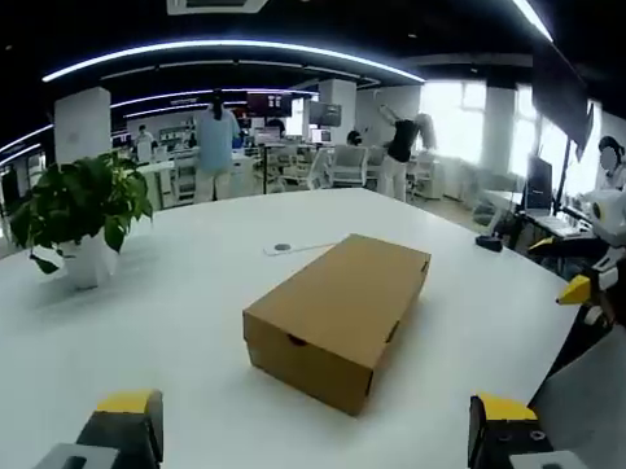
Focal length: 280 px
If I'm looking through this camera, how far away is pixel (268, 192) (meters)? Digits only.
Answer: 3.72
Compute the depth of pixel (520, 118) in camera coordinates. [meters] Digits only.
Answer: 3.28
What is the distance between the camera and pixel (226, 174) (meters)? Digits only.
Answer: 2.81
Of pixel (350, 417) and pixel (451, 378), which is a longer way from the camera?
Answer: pixel (451, 378)
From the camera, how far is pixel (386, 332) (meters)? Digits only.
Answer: 0.26
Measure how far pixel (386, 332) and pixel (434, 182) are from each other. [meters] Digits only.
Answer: 4.83
